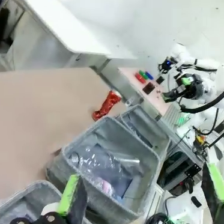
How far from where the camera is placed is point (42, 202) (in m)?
0.36

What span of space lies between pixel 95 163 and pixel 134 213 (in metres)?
0.22

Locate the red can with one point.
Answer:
[106, 106]

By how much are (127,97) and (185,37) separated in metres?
1.35

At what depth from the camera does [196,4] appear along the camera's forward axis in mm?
2850

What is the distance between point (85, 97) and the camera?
2.826ft

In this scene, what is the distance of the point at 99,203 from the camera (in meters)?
0.42

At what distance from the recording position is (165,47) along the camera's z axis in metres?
3.20

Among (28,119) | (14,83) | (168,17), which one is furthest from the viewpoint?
(168,17)

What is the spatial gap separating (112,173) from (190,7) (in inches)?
122.48

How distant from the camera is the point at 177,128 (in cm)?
201.2

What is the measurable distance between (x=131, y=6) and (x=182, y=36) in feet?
2.97

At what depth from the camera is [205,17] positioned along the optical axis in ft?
9.35

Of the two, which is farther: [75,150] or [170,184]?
[170,184]

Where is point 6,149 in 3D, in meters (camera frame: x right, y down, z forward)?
(-0.234, 0.079, 0.437)

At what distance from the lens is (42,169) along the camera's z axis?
0.47 m

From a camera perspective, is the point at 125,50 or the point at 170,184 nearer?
the point at 170,184

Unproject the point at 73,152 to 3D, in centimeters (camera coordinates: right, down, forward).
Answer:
(-10.0, 10.4, 54.8)
